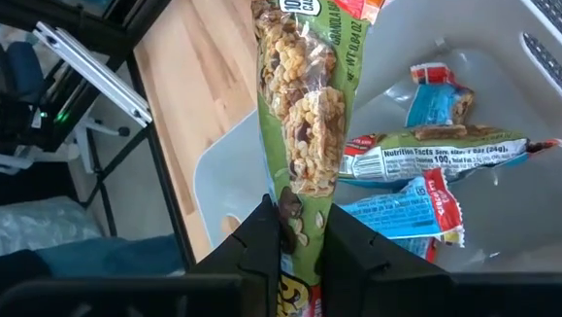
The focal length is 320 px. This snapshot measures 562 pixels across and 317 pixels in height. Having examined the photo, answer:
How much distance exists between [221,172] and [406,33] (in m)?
0.14

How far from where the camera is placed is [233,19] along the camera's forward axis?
1.018 ft

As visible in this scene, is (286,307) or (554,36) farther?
(554,36)

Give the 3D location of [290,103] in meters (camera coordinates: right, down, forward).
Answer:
(0.002, -0.014, 0.083)

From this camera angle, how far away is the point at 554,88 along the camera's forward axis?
0.13 metres

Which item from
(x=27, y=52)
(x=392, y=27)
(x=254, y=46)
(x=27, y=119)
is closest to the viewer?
(x=392, y=27)

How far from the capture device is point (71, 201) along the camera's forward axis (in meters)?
2.07

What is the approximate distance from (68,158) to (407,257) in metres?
2.70

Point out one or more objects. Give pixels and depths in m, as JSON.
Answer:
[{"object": "white rectangular plastic tub", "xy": [400, 42], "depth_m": 0.168}, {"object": "bright blue foil bar", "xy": [411, 206], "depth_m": 0.165}]

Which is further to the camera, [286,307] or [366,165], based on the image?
[366,165]

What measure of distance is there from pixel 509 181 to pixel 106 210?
7.401 ft

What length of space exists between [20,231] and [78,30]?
1.86 meters

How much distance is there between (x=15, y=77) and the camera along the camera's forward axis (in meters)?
1.51

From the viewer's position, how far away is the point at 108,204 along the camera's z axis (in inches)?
79.02

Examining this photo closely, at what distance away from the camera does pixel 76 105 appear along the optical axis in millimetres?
483

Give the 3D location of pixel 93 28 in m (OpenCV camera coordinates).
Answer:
(-0.224, -0.155, 0.367)

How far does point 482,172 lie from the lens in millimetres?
187

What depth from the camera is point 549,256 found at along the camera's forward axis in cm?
17.0
